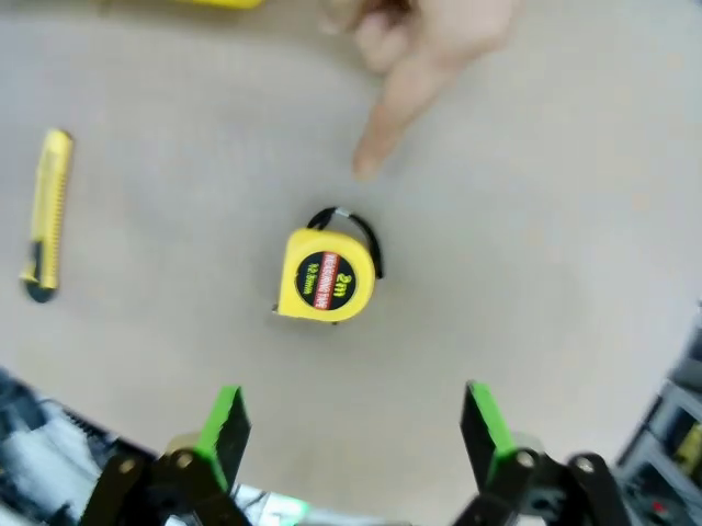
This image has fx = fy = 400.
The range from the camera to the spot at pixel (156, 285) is 0.270 meters.
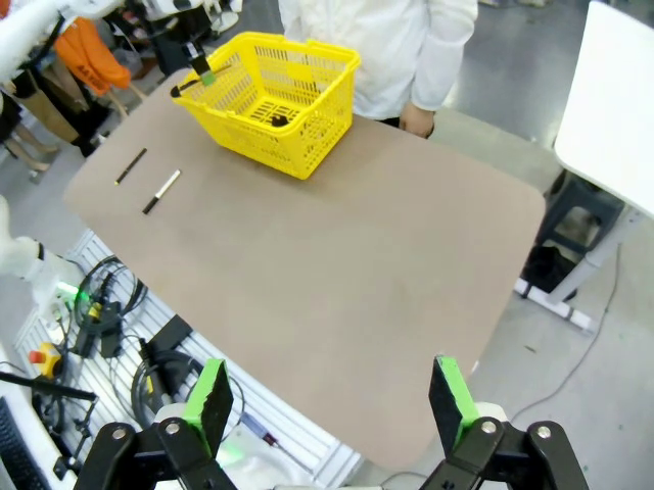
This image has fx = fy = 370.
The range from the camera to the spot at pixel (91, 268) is 0.956 meters.
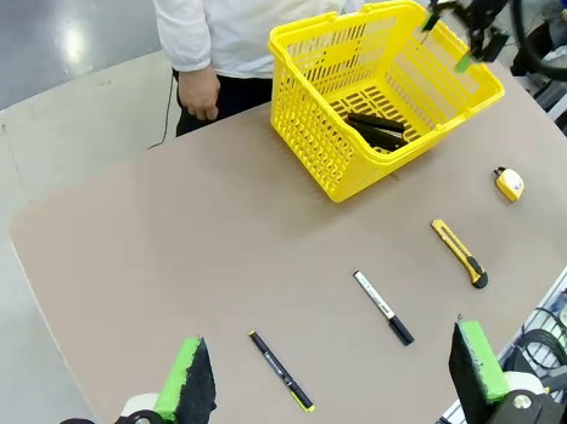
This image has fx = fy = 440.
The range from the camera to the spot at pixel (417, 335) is 0.638 meters.
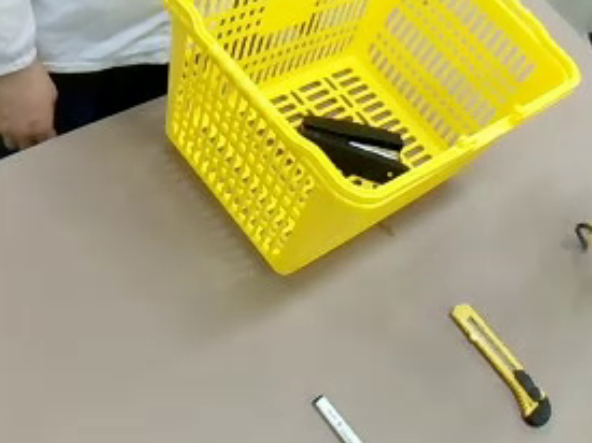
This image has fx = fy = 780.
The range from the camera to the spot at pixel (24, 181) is 0.671 meters.
